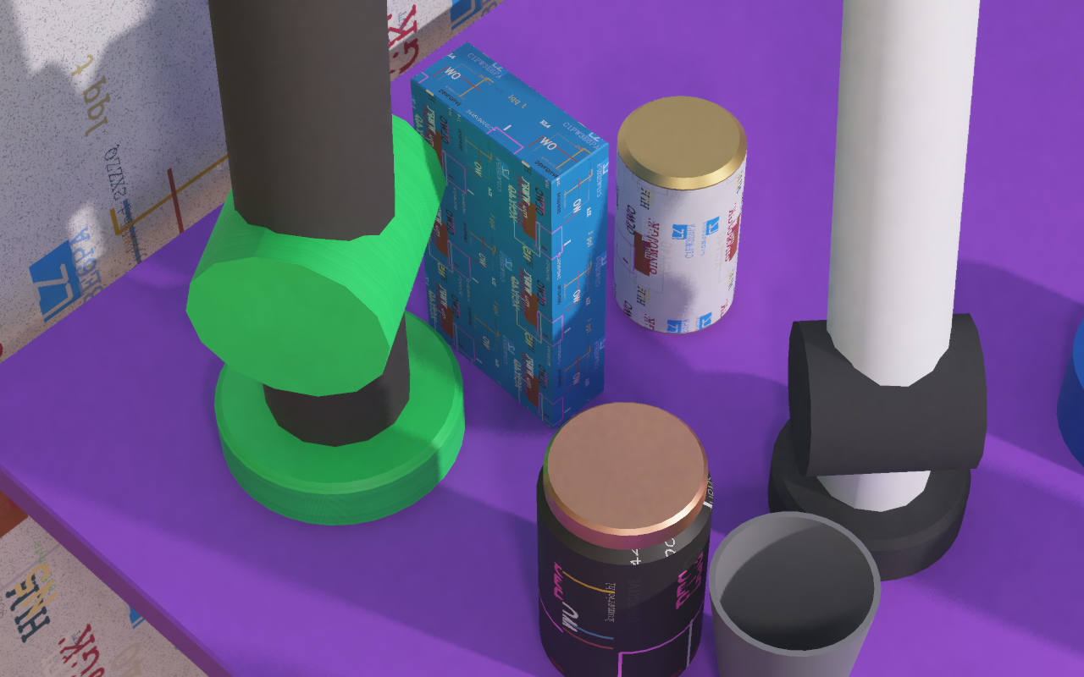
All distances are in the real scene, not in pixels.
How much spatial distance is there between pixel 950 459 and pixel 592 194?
0.209 m

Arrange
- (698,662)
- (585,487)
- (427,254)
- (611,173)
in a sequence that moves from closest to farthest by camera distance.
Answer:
1. (585,487)
2. (698,662)
3. (427,254)
4. (611,173)

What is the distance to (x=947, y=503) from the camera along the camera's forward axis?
1081 mm

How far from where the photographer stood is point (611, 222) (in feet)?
4.092

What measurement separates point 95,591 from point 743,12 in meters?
0.557

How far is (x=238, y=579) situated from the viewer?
1099 millimetres

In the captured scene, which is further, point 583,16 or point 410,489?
point 583,16

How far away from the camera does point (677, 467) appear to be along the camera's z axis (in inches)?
38.14

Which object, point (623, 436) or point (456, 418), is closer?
point (623, 436)

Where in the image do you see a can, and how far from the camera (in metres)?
(677,213), 1.116 metres

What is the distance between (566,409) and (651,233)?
10.2cm

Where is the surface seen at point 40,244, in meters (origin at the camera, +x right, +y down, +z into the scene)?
(-0.273, -0.051, 1.206)

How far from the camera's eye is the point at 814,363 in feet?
3.343

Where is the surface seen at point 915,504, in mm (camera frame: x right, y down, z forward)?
(183, 81, 1081)

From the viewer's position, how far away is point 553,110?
103.9 centimetres

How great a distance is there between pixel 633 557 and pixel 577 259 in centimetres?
17.3

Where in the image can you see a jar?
[622,542]

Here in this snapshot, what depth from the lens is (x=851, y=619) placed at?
3.312 feet

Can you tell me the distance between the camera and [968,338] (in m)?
1.027
